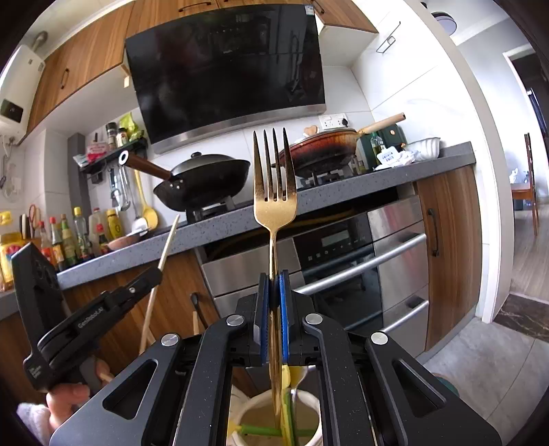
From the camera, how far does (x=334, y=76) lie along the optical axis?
101.6cm

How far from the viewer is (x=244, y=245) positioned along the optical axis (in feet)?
1.480

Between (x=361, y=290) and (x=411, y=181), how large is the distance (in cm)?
31.1

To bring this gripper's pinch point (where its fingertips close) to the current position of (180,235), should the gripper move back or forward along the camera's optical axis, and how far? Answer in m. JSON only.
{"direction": "forward", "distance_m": 0.242}

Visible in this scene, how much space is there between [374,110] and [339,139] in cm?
70.0

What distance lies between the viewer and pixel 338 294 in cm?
46.4

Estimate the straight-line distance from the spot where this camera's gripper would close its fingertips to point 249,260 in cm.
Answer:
30.1

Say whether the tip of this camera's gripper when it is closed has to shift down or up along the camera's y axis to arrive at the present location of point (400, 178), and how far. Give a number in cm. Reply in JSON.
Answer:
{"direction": "up", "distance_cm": 15.6}

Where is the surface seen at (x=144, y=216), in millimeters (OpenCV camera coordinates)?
(-619, -47, 868)

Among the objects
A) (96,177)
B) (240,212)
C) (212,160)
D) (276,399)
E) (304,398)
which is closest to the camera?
(276,399)

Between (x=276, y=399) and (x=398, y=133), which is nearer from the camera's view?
(x=276, y=399)

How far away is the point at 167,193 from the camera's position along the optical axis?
0.577 meters

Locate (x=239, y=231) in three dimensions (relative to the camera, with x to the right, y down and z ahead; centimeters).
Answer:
(-6.5, 0.9, 38.9)

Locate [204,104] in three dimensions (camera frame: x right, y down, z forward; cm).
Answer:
(-31.4, -54.3, 79.4)

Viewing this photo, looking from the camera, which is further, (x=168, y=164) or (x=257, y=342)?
(x=168, y=164)

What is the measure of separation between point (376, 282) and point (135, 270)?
1.875 ft

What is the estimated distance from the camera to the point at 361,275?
18.53 inches

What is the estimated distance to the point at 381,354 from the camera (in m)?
0.055

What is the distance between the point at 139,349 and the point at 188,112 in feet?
3.007

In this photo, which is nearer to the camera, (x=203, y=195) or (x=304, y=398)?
(x=304, y=398)

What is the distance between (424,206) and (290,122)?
2.523 ft

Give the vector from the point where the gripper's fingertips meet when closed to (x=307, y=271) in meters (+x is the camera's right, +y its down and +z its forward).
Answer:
(0.070, 0.060, 0.316)

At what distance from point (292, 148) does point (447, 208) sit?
0.557 metres

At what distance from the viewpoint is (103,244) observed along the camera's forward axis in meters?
0.720

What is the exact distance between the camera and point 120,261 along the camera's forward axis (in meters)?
0.351

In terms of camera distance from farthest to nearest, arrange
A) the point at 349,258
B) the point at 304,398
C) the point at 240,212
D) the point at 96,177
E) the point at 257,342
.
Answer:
the point at 96,177 → the point at 349,258 → the point at 240,212 → the point at 304,398 → the point at 257,342

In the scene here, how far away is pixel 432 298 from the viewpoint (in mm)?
526
